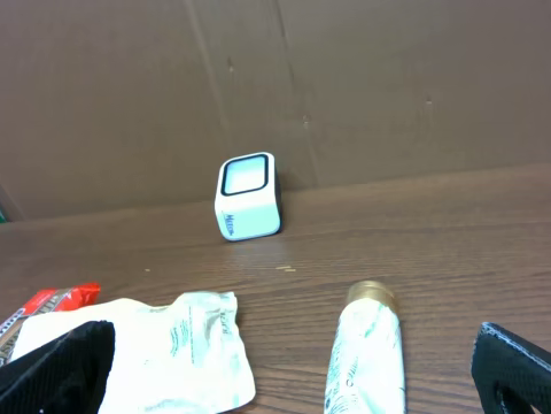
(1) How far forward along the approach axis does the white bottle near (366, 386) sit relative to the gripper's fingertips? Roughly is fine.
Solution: About 4in.
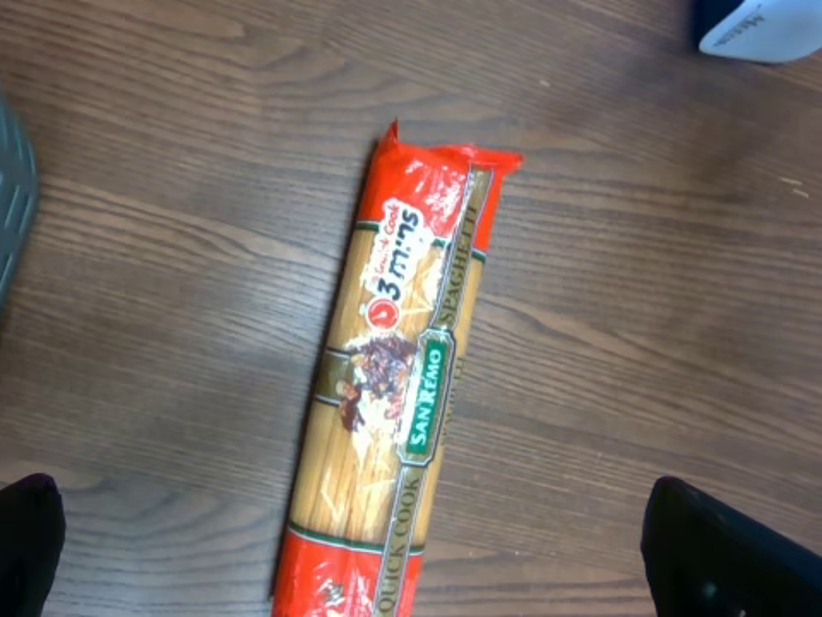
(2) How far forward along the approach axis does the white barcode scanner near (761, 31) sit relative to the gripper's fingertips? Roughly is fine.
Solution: About 14in.
